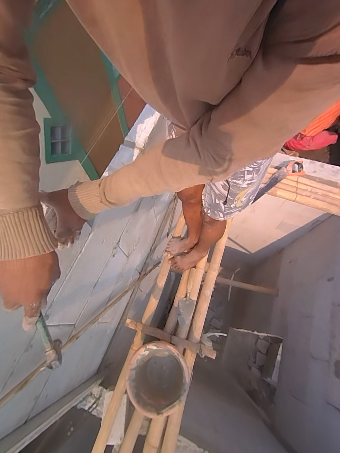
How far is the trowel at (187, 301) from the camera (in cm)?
110.6
